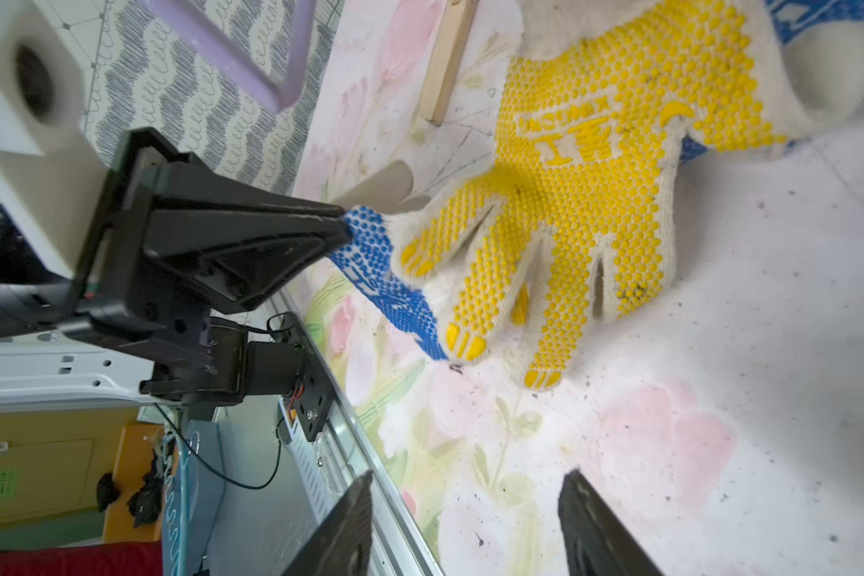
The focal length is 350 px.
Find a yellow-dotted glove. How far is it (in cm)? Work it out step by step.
Position in the image: (562, 215)
Opposite edges: (506, 79), (674, 247)
Size in pixels = √((674 − 506)² + (247 − 79)²) = 238 px
Actual size ≈ 11.6 cm
Distance from the camera = focal length × actual size ÷ size in pixels = 350 × 11.6 ÷ 238 = 17.1 cm
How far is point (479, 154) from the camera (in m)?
0.284
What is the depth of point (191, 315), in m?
0.172
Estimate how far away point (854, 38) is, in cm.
12.1
